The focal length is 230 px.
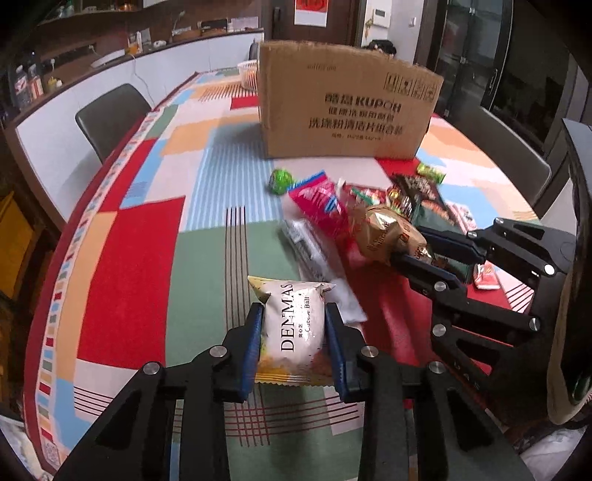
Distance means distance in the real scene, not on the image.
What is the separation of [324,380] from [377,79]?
28.1cm

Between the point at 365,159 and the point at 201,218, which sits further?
the point at 365,159

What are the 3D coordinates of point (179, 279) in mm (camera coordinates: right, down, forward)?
(-94, 23, 171)

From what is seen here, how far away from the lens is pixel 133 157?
291 mm

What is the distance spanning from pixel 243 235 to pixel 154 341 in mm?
119

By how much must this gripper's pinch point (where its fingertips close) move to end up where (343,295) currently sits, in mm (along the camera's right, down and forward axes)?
(35, -5, 21)

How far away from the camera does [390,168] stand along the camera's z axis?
0.917ft

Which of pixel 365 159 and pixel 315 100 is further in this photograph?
pixel 365 159

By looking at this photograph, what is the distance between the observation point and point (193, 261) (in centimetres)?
18.2

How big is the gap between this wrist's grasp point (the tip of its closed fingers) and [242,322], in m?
0.046

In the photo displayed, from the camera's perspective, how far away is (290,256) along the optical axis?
0.189 metres

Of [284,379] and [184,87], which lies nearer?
[284,379]

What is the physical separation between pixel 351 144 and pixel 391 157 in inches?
2.80

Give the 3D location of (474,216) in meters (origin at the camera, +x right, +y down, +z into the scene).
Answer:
(0.251, -0.049, 0.238)

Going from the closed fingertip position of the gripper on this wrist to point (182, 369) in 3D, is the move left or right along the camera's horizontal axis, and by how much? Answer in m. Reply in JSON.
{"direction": "left", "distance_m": 0.041}

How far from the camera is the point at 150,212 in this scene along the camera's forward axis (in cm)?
21.6

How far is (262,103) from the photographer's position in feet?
0.691

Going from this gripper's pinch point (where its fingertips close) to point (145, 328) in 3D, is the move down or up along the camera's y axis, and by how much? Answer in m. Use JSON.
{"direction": "down", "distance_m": 0.025}

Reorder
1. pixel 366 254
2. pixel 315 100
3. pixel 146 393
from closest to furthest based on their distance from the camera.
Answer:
pixel 146 393, pixel 366 254, pixel 315 100

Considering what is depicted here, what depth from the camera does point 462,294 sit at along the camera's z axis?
3.85 inches

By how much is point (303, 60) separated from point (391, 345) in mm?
267

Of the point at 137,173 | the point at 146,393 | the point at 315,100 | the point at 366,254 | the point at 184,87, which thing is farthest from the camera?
the point at 184,87

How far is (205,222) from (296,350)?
0.161 metres

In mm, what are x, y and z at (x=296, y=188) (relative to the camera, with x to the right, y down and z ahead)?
(3, -57, 198)

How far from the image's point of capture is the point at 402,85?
0.192 m

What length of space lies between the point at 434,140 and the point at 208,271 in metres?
0.490

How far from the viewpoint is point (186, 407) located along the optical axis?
0.159ft
